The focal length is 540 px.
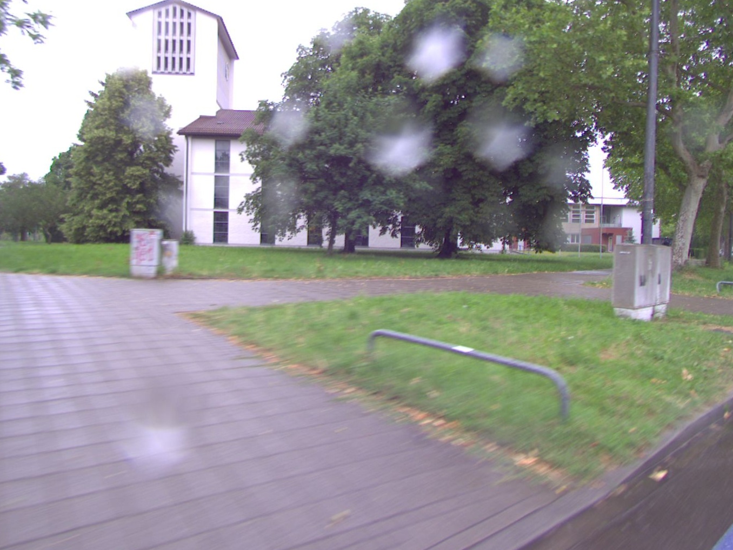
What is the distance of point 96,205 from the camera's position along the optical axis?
4356cm

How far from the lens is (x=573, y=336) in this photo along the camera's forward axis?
715 cm

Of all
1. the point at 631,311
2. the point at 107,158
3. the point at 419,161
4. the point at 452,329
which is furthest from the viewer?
the point at 107,158

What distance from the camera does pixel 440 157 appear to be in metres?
23.7

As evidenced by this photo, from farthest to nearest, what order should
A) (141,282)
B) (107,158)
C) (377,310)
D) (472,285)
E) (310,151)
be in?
1. (107,158)
2. (310,151)
3. (472,285)
4. (141,282)
5. (377,310)

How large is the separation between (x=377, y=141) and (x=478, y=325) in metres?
14.0

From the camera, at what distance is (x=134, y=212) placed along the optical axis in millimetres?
44532

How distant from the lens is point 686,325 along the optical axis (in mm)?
9364

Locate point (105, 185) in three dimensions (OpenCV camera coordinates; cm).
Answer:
(-2171, -714, 4286)

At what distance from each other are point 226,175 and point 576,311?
40959mm

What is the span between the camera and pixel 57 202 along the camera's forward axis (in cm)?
5370

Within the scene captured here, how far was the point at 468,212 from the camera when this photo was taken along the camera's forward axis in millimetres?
24614

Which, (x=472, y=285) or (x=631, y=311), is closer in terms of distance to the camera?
(x=631, y=311)

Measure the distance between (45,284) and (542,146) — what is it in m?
23.1

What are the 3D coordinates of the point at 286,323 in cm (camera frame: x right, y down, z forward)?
(-105, 60, 693)

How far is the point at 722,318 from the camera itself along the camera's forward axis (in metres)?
10.5

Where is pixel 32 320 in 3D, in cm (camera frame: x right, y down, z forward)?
(-404, 54, 626)

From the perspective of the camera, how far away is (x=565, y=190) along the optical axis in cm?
2618

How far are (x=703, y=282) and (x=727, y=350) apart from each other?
1111 cm

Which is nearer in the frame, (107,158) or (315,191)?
(315,191)

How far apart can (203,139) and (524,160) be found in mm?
29523

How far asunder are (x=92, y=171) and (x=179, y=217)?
962cm

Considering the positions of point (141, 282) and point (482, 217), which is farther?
point (482, 217)
